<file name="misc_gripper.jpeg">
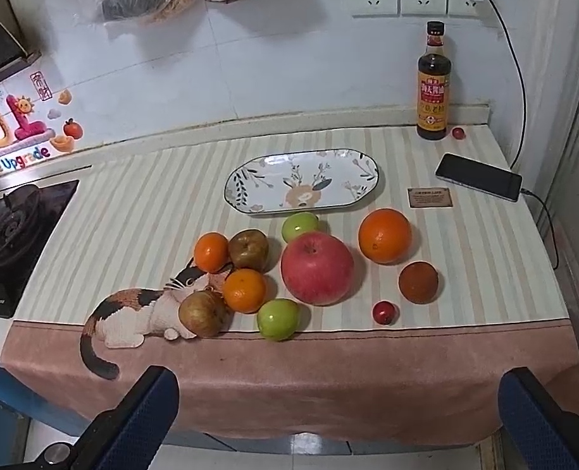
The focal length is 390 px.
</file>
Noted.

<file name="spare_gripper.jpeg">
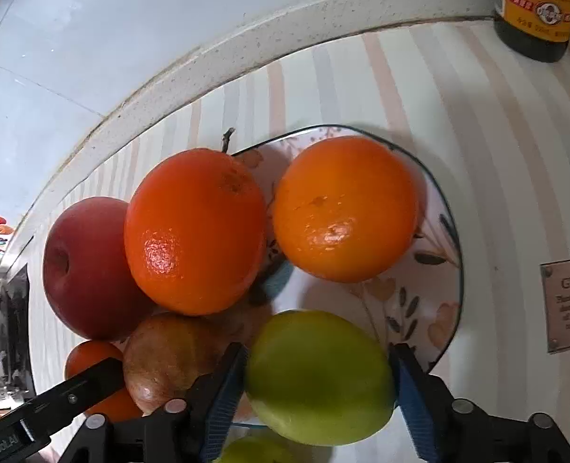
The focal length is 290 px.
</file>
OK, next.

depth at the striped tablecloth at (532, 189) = 0.12 m.
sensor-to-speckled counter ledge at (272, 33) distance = 0.20 m.
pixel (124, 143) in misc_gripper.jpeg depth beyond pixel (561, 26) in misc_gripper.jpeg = 0.46 m.
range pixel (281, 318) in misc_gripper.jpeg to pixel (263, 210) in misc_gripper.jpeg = 0.24 m.
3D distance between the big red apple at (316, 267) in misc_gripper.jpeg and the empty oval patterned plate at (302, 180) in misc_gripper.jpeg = 0.25 m.
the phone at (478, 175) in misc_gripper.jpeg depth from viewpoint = 0.65 m.
